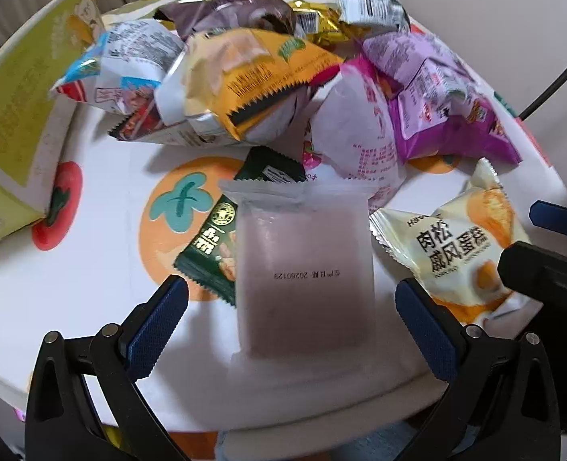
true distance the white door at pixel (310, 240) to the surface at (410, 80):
white door not visible
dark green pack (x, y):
(213, 244)
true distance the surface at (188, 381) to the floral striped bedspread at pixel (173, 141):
not in this picture
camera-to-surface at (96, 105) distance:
142 millimeters
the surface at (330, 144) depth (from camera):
118 millimeters
